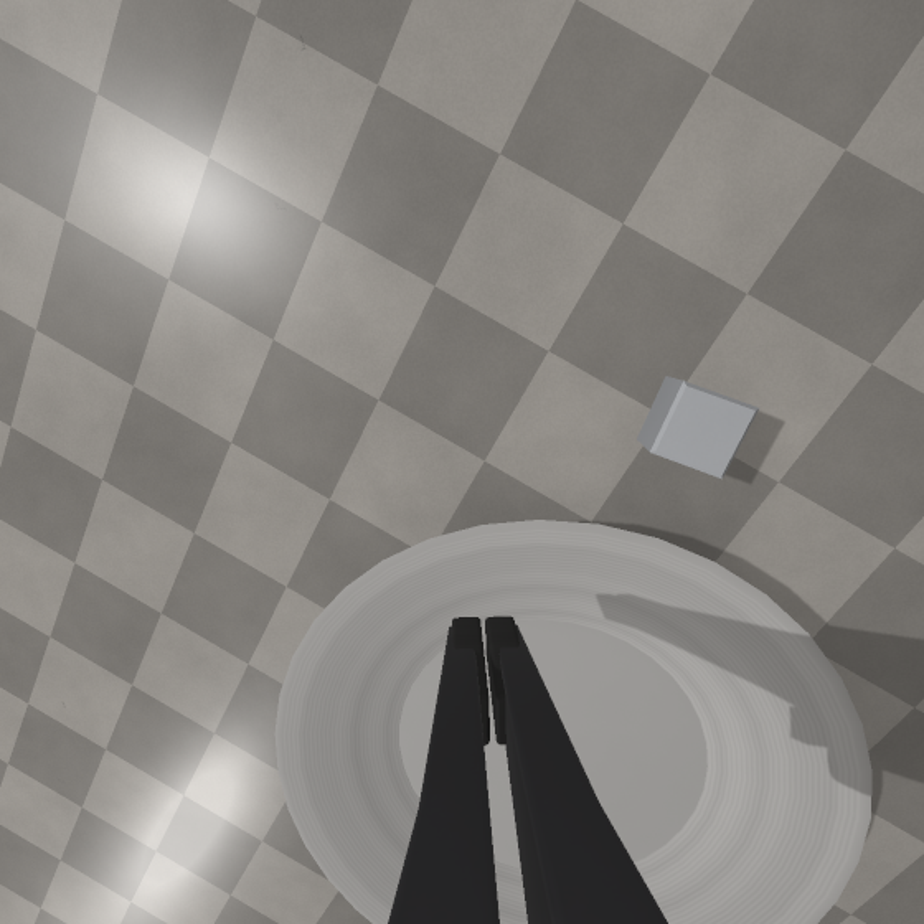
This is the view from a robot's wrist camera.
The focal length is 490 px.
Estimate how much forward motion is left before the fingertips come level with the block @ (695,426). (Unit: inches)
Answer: I'd say 0.9 inches.
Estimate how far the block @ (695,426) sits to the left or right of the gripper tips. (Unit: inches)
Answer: Something like 2.3 inches to the right.
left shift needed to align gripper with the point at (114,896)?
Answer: yep
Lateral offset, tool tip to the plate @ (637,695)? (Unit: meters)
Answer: From here, 0.058 meters to the right.
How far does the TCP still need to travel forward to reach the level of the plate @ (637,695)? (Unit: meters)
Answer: The plate @ (637,695): 0.054 meters.
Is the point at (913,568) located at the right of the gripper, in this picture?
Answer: yep
